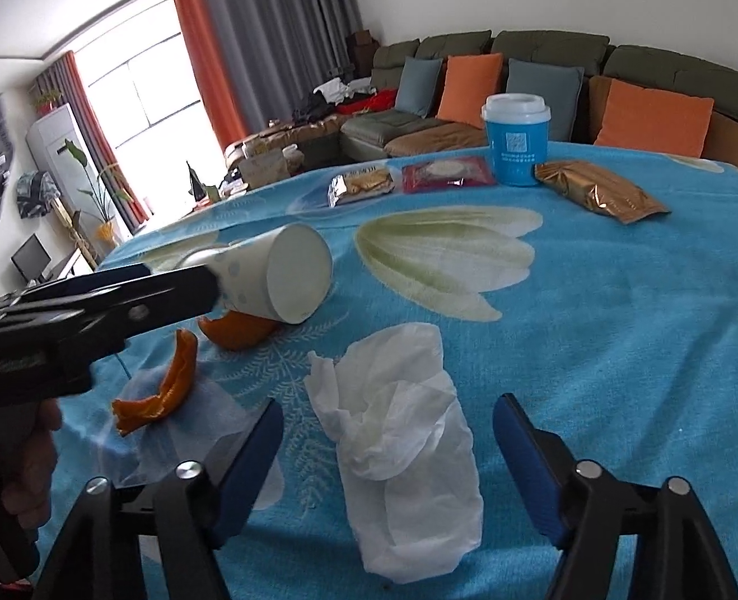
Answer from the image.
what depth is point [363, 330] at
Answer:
The depth is 7in.
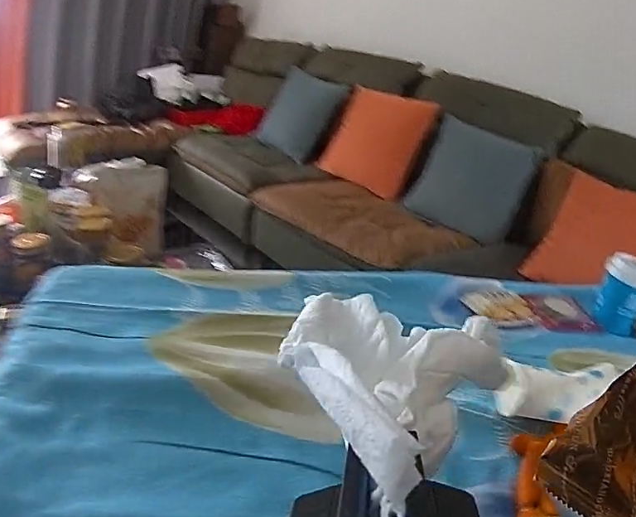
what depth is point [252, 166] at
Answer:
The depth is 78in.
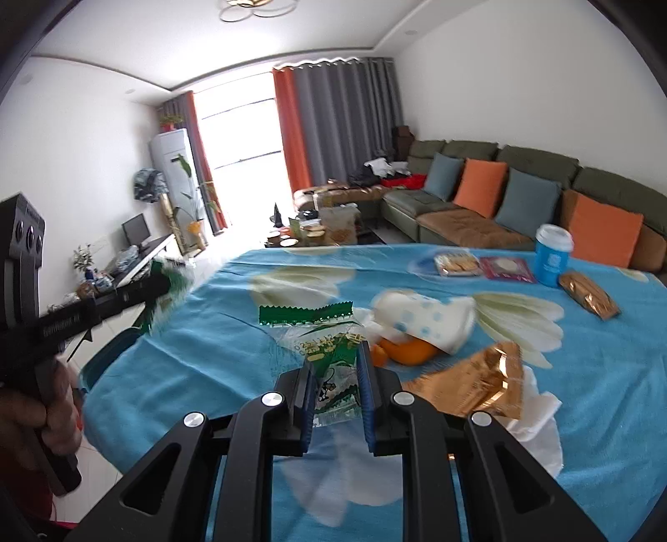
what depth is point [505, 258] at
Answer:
The depth is 13in.
